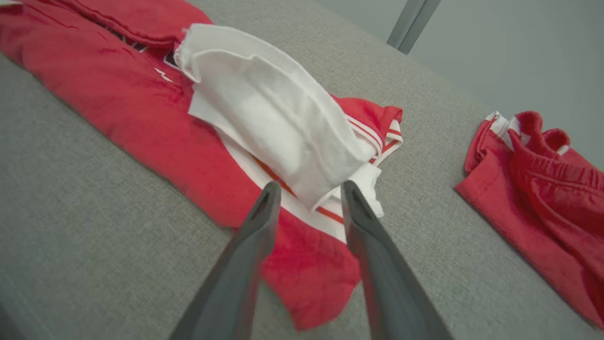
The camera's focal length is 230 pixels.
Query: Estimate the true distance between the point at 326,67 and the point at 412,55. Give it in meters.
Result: 0.496
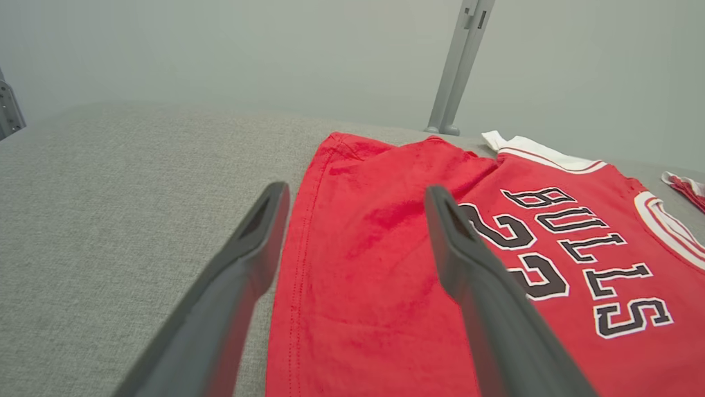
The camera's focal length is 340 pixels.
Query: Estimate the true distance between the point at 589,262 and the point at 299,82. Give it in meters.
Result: 0.601
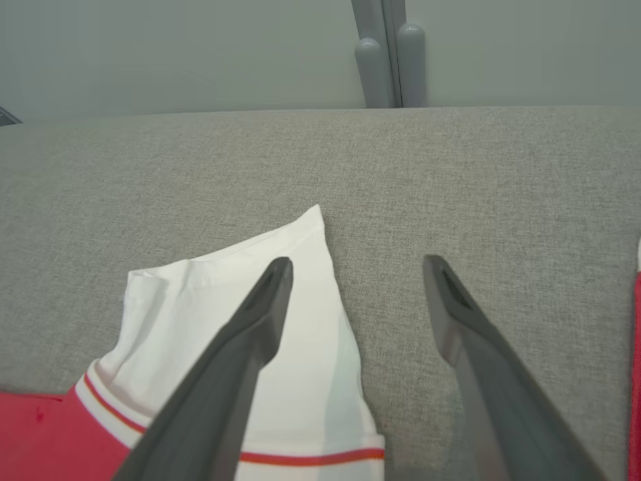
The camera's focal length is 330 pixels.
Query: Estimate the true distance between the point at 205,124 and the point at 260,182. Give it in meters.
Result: 0.101
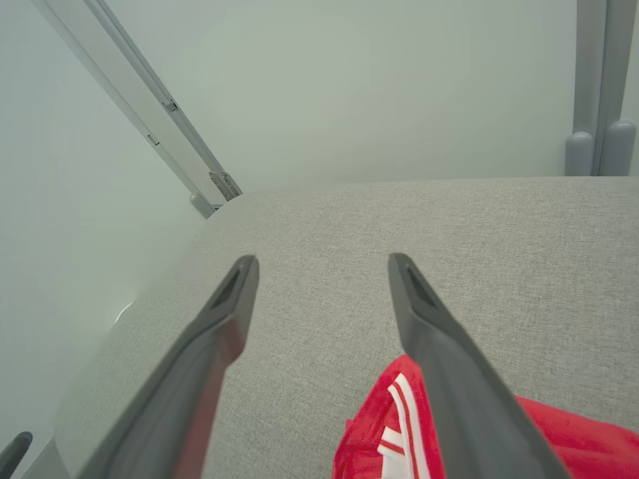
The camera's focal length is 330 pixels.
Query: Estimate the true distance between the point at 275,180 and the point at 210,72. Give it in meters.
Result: 0.334
